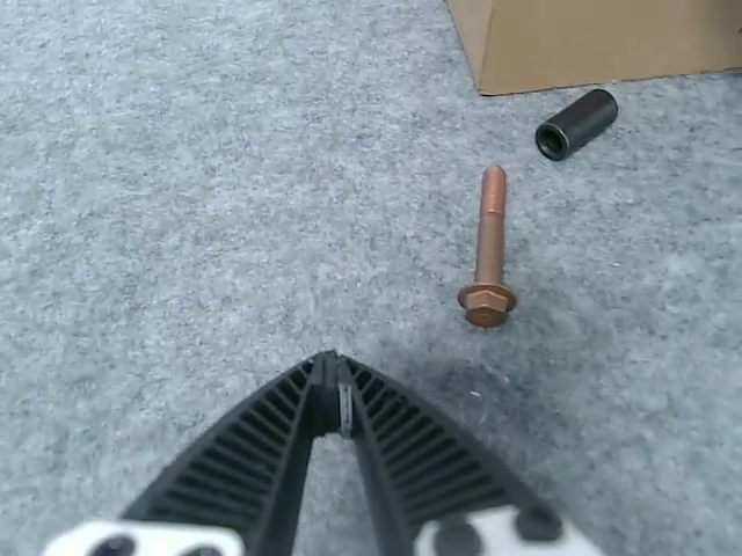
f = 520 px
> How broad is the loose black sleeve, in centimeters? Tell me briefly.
1.8cm or so.
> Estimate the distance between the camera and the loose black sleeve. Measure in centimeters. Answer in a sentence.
Its depth is about 22.5cm.
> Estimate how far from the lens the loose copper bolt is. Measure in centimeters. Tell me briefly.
Looks like 20.1cm.
